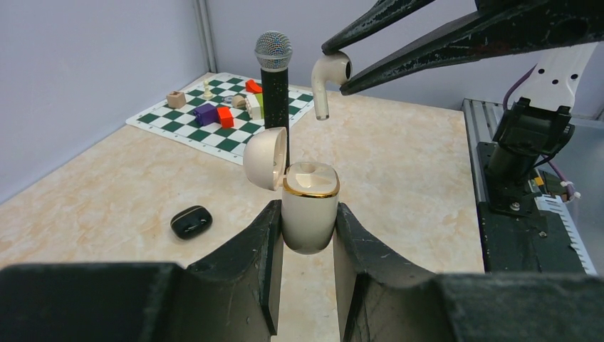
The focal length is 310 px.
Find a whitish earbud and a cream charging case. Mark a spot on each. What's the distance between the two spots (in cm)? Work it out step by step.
Whitish earbud: at (332, 69), depth ≈ 13.2 cm
Cream charging case: at (309, 184), depth ≈ 11.5 cm
Difference across the image ≈ 5.0 cm
Depth difference = 13.2 - 11.5 = 1.7 cm
Distance = sqrt(difference across the image^2 + depth difference^2) = sqrt(5.0^2 + 1.7^2) = 5.3 cm
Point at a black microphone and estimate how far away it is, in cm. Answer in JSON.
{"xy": [273, 45], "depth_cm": 40.2}
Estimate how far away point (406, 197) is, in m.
0.500
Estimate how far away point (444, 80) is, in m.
0.770
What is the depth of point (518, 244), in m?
0.424
